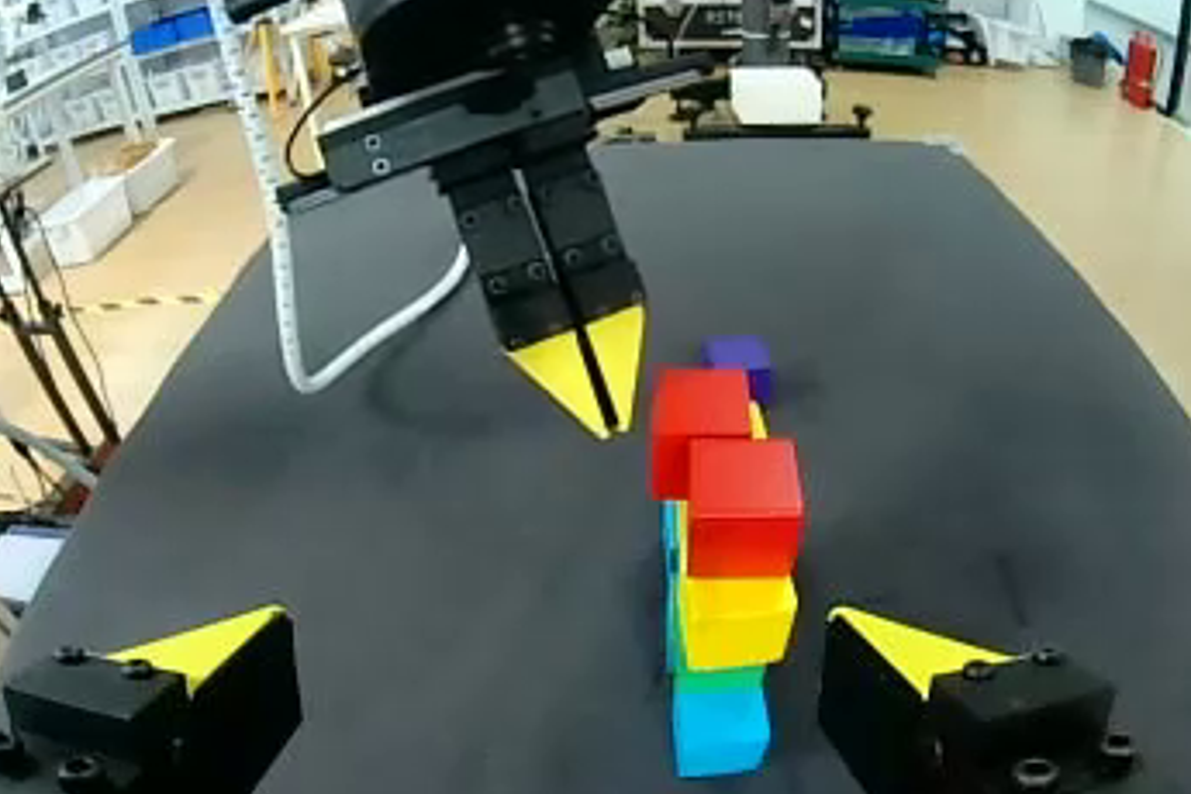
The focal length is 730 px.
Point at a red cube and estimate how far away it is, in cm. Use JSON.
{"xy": [743, 509], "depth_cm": 18.8}
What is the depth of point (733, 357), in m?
0.382
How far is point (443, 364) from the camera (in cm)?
44.5
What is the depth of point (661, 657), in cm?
27.7
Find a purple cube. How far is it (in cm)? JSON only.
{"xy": [743, 346], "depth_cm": 39.1}
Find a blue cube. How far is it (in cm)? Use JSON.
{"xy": [719, 726], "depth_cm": 22.1}
